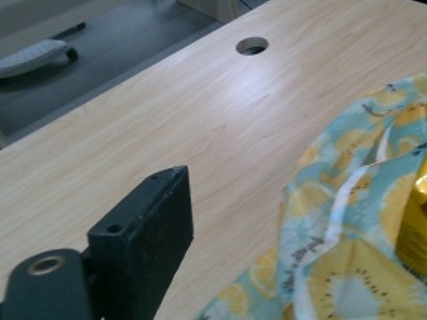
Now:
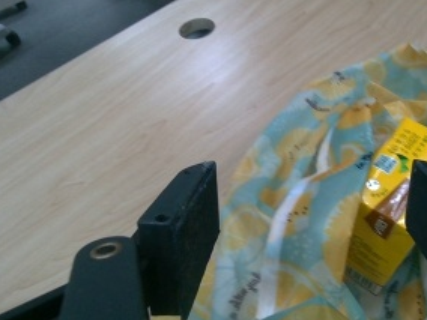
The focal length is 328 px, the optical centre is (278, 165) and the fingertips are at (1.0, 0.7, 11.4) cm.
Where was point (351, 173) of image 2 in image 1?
[408, 158]
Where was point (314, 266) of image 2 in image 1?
[372, 229]
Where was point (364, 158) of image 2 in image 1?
[420, 147]
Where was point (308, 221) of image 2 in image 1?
[369, 193]
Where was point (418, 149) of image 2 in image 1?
out of view
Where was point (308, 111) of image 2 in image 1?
[365, 115]
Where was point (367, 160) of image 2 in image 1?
[423, 149]
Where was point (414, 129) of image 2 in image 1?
out of view
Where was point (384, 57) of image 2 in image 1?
out of view
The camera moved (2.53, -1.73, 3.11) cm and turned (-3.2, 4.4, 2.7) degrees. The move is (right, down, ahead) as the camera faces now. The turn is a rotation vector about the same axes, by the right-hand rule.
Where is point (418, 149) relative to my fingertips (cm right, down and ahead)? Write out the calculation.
Same point in image 1: out of view, so can't triangulate
Depth by eye ≈ 17.2 cm
Right of the camera = (x − centre x) × depth ÷ focal length = (418 − 278) × 17.2 ÷ 328 = 7.3 cm
Down from the camera = (y − centre y) × depth ÷ focal length = (149 − 165) × 17.2 ÷ 328 = -0.8 cm
From the fingertips = (right, down, depth) − fingertips = (7.3, -0.8, 17.2) − (1.0, 0.7, 11.4) = (6.3, -1.5, 5.8) cm
Between the fingers? no
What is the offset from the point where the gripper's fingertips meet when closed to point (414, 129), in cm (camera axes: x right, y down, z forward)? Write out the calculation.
Same point in image 1: out of view, so can't triangulate
Depth by eye ≈ 17.9 cm
Right of the camera = (x − centre x) × depth ÷ focal length = (414 − 278) × 17.9 ÷ 328 = 7.4 cm
Down from the camera = (y − centre y) × depth ÷ focal length = (129 − 165) × 17.9 ÷ 328 = -2.0 cm
From the fingertips = (right, down, depth) − fingertips = (7.4, -2.0, 17.9) − (1.0, 0.7, 11.4) = (6.4, -2.7, 6.5) cm
Between the fingers? no
